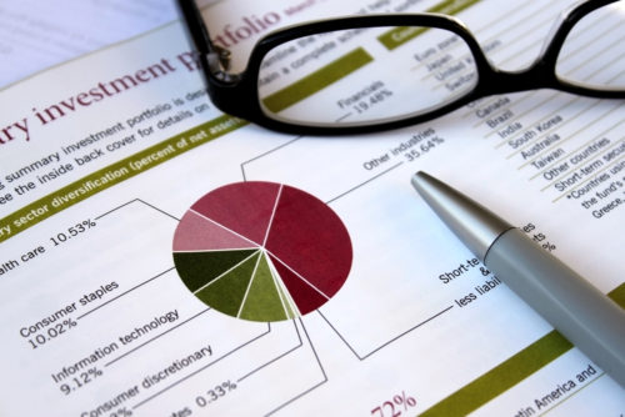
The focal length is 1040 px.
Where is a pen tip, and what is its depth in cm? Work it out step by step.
Position in the image: (460, 214)
Endpoints: (413, 175), (494, 240)
Size in the image = sqrt((494 - 413)**2 + (240 - 175)**2) = 104 px
Real size ~ 2.2 cm
Distance from the camera = focal length * real size / size in the image = 1040 * 2.2 / 104 = 22.0 cm
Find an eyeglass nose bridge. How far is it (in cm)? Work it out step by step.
Position in the image: (516, 79)
Endpoints: (478, 84), (554, 75)
Size in the image = sqrt((554 - 478)**2 + (84 - 75)**2) = 77 px
Real size ~ 1.8 cm
Distance from the camera = focal length * real size / size in the image = 1040 * 1.8 / 77 = 24.3 cm
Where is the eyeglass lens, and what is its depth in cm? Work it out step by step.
Position in the image: (364, 75)
Endpoints: (259, 85), (474, 65)
Size in the image = sqrt((474 - 259)**2 + (85 - 65)**2) = 216 px
Real size ~ 5.3 cm
Distance from the camera = focal length * real size / size in the image = 1040 * 5.3 / 216 = 25.5 cm
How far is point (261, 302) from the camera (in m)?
0.22
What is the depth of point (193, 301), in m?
0.22
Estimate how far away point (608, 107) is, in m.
0.25
